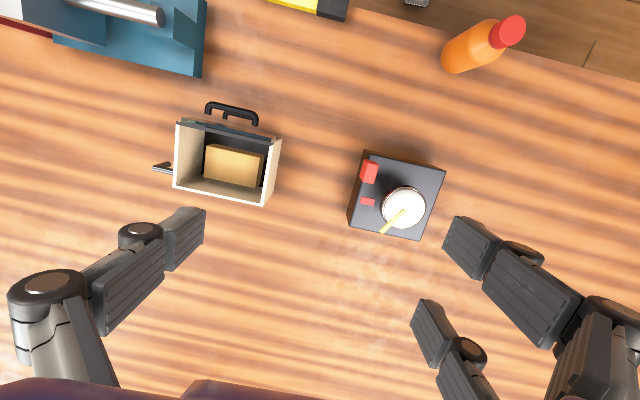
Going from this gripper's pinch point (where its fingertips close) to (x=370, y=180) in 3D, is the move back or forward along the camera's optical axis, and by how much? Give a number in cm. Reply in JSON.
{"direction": "forward", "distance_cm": 23.4}

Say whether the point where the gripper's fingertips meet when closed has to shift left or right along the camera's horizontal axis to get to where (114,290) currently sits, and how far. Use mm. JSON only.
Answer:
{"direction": "left", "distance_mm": 63}

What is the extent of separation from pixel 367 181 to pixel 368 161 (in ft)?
0.10

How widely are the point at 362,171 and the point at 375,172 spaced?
2.5 centimetres

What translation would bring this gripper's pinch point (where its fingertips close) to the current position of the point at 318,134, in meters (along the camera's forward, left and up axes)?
(0.312, 0.003, 0.144)

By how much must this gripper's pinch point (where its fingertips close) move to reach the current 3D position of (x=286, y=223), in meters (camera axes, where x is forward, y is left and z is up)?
(0.364, 0.066, -0.018)

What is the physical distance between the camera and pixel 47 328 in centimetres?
6.3

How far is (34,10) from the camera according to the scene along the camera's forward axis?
281mm

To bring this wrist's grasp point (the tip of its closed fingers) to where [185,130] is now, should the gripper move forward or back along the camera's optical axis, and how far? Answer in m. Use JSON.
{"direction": "forward", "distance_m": 0.242}

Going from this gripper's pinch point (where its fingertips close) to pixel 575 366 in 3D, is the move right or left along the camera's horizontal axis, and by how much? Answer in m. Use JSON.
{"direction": "right", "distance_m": 0.050}

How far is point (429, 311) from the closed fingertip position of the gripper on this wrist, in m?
0.07

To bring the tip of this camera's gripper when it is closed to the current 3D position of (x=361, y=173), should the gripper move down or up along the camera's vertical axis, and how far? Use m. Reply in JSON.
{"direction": "up", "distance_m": 0.069}

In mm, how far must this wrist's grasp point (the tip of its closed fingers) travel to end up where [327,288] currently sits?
440

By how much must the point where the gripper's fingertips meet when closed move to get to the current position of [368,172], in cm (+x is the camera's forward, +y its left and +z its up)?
(23.0, -7.0, 6.8)

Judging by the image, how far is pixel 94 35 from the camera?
0.35 meters

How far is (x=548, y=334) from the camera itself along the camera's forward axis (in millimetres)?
79

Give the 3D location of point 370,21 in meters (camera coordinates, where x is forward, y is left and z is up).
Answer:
(0.403, -0.079, 0.279)

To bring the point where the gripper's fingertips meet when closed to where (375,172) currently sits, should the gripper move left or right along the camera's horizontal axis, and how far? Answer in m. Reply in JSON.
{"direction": "right", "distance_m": 0.080}

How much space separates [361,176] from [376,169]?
0.092 ft

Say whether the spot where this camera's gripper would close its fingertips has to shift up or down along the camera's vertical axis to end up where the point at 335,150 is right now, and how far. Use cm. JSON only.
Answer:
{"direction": "up", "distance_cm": 11.7}
